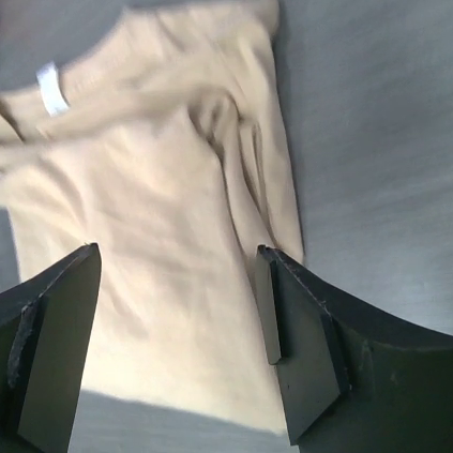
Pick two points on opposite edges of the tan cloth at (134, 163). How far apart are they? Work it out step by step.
Actual size ≈ 25.0 cm
Endpoints: (120, 19), (158, 405)
Size in pixels = √((158 - 120)² + (405 - 19)²) = 388 px
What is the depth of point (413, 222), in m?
0.198
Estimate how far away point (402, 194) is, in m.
0.199
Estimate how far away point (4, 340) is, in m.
0.072
